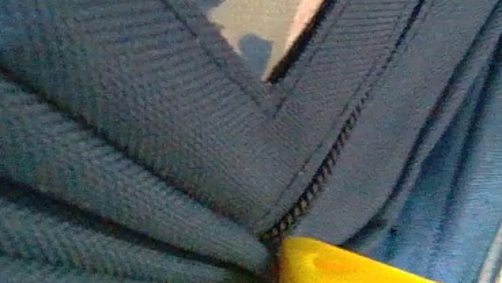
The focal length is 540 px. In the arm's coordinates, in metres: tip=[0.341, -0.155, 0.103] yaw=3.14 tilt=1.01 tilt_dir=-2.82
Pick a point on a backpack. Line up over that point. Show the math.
Backpack: pixel (42, 148)
Spot straight below the gripper: (217, 262)
Error right in the picture ≈ -0.036 m
Error up in the picture ≈ 0.032 m
Picture right, in the arm's axes = (cos(yaw), sin(yaw)) = (cos(3.14), sin(3.14)) = (-1.000, 0.002)
Picture up, in the arm's axes = (-sin(yaw), cos(yaw)) = (-0.002, -1.000)
Move = error right * picture right + error up * picture up = -0.036 * (-1.000, 0.002) + 0.032 * (-0.002, -1.000) = (0.036, -0.032) m
New position = tip + move = (0.341, -0.155) + (0.036, -0.032) = (0.377, -0.187) m
Distance to move = sqrt(0.036^2 + (-0.032)^2) = 0.048 m
Lined up to begin with (within 0.02 m)? 0.048 >= 0.02, so no
